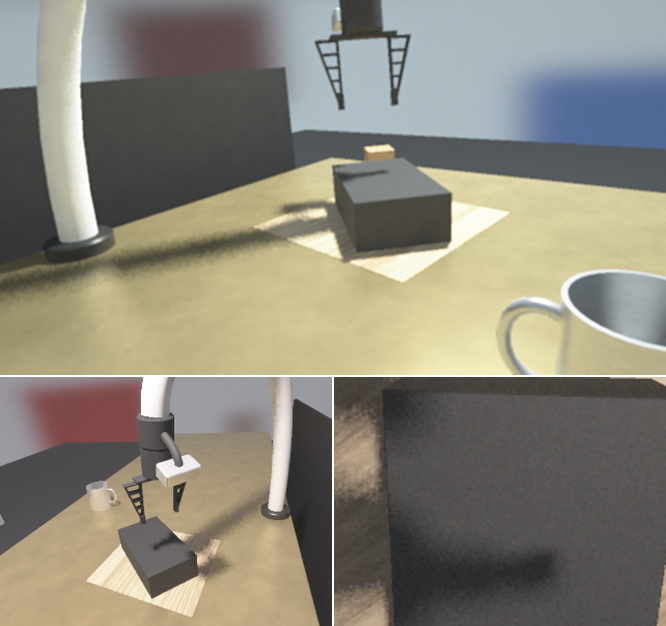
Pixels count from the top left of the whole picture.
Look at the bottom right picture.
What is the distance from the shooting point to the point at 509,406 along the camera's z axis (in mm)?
217

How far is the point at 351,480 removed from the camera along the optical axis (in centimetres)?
30.0

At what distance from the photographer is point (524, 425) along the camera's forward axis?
0.719ft

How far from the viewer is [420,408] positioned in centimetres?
21.8

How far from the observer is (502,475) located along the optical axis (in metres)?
0.227

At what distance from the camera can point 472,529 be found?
23.6 centimetres

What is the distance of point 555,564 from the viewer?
240 mm
